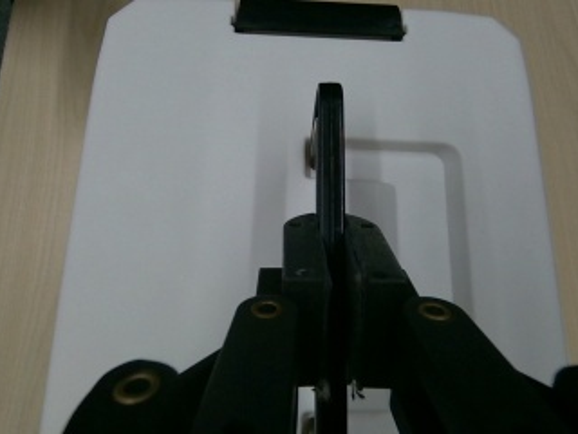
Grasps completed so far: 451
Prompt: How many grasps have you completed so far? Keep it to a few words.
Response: 451 grasps

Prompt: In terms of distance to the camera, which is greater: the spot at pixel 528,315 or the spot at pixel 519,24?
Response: The spot at pixel 519,24

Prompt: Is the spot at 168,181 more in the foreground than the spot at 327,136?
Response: No

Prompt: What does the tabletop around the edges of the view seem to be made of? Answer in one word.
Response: Wood

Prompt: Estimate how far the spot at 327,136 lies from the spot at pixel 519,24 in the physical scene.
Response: 0.363 m

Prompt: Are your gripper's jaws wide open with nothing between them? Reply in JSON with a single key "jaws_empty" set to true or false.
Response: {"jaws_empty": false}

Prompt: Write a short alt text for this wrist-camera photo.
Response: Black gripper holding a thin dark object above a white surface

